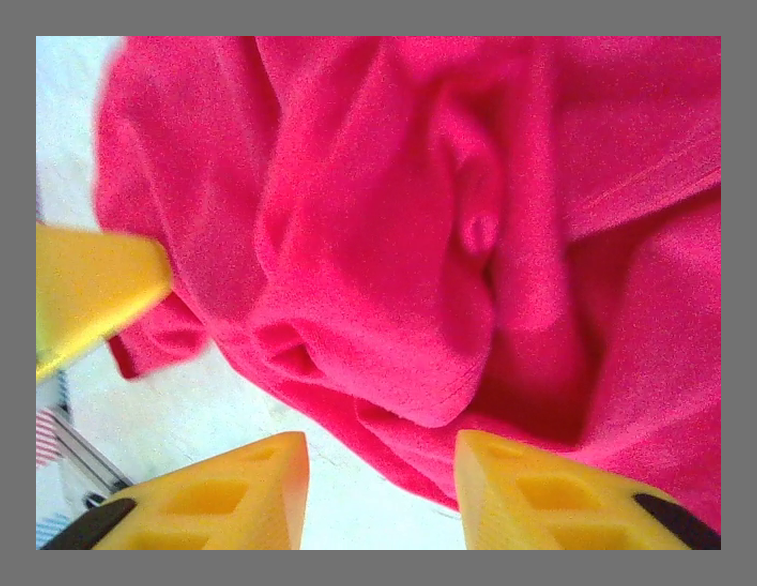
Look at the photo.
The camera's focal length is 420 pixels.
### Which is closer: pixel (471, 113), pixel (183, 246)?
pixel (471, 113)

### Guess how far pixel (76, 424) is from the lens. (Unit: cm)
~54.9 cm

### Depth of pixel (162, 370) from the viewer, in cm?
~36.9 cm

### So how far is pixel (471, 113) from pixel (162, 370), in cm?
~34.7 cm

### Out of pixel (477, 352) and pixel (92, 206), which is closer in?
pixel (477, 352)

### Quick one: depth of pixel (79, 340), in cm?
~11.0 cm

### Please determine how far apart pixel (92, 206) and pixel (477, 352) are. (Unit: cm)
~42.7 cm

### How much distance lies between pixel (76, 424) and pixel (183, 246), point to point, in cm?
~45.8 cm

